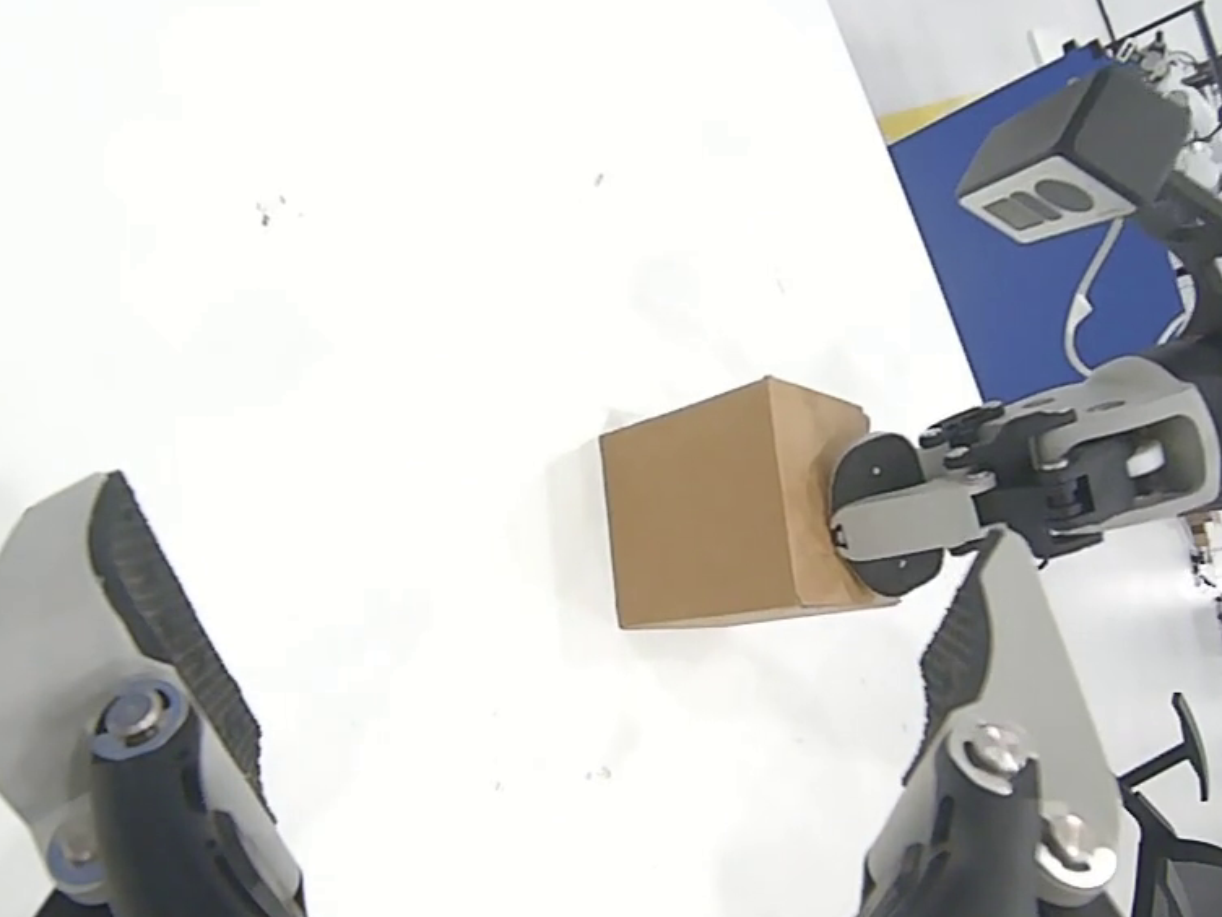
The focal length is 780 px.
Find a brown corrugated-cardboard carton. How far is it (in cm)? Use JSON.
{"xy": [717, 493], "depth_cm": 28.5}
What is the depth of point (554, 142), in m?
0.345
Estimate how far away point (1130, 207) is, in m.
0.219
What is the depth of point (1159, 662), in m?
4.222
